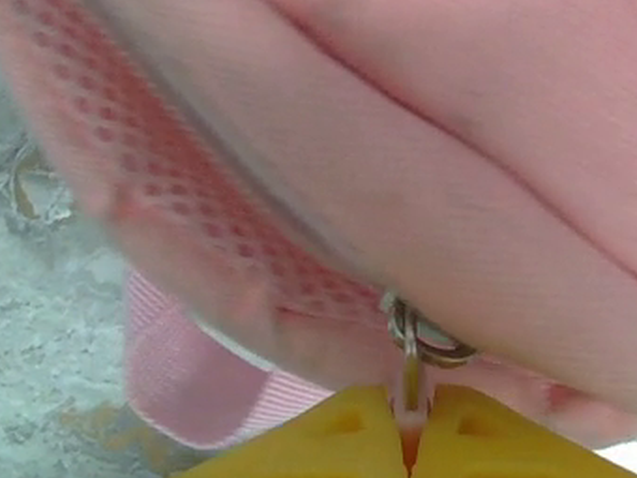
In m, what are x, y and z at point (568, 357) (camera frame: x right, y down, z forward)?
(0.033, 0.015, 0.096)

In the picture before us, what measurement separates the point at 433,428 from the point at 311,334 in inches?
1.47

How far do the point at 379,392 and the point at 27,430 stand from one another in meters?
0.132

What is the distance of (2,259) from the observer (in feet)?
0.608

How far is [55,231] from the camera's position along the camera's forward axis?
0.183 metres

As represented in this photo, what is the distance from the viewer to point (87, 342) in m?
0.187

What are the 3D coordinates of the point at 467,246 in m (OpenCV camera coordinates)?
(0.019, 0.001, 0.095)

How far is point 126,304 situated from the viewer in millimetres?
184

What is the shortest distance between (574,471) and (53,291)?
145 millimetres

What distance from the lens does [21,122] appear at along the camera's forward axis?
0.178 m

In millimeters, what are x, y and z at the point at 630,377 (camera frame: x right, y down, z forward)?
(41, 18, 96)

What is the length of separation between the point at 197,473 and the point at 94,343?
0.395 ft

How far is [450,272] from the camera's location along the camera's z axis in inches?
3.76

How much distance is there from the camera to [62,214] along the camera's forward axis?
181 mm

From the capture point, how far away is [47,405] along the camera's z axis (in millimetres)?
191

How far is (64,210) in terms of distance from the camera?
0.595ft
